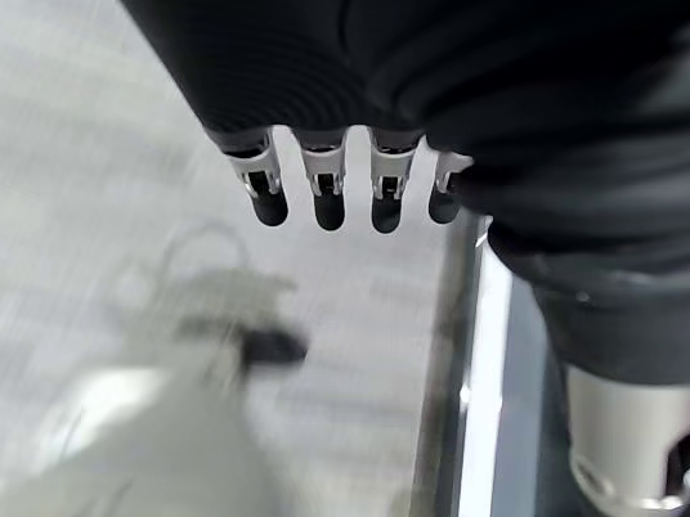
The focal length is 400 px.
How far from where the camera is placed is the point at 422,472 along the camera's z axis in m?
0.600

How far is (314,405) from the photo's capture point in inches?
22.81

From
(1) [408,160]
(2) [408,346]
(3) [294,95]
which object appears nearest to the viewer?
(3) [294,95]

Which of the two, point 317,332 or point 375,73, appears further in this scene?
point 317,332

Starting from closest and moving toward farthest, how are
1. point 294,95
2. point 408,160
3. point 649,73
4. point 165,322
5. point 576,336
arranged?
point 649,73
point 576,336
point 294,95
point 408,160
point 165,322

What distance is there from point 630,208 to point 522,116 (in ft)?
0.058

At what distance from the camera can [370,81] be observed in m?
0.069

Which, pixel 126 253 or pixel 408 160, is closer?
pixel 408 160

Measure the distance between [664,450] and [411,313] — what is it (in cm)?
59.0

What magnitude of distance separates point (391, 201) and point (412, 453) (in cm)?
54.3

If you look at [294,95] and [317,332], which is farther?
[317,332]

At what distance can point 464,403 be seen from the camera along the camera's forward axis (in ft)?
1.602

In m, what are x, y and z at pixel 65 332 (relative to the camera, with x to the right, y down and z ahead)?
(-0.342, 0.092, 0.522)

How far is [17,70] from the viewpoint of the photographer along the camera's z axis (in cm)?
56.5

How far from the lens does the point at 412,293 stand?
64.9cm

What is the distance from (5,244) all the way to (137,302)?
0.162 metres

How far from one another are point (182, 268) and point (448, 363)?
0.429 metres

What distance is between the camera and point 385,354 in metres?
0.620

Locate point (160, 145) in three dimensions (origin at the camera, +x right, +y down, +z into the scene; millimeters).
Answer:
(-256, -157, 592)

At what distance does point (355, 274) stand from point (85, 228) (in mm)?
365

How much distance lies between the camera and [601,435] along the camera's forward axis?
0.062 m

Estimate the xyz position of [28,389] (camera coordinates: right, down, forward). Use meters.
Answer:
(-0.371, 0.155, 0.502)

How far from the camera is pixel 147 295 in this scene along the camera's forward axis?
1.811 feet
